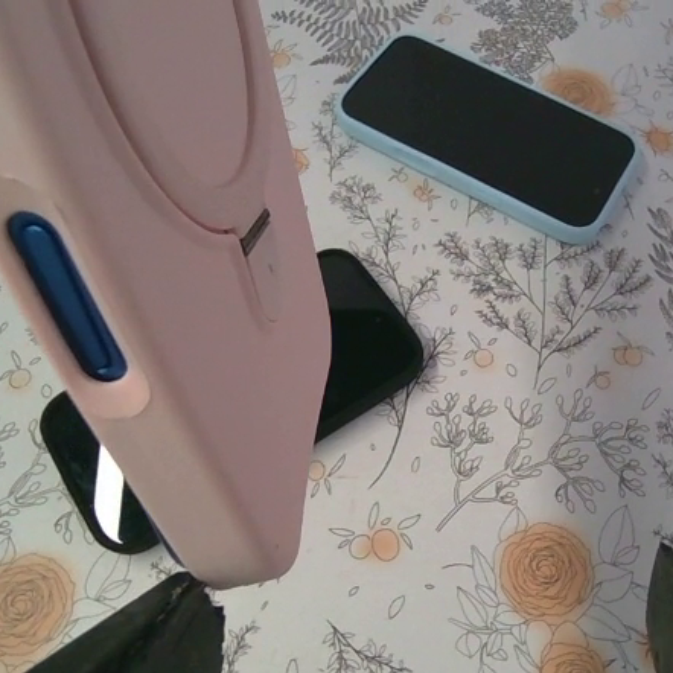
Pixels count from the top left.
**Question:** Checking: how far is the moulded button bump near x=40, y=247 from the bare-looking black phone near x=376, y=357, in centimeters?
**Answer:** About 22.4 centimeters.

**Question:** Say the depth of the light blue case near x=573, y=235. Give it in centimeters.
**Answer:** About 31.8 centimeters.

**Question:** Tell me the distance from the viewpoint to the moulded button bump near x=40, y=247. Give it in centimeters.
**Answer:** About 6.2 centimeters.

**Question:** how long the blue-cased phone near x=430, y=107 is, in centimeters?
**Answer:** About 15.4 centimeters.

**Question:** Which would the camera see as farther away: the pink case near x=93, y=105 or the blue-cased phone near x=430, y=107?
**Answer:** The blue-cased phone.

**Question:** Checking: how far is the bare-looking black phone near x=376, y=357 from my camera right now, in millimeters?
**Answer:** About 286 millimeters.

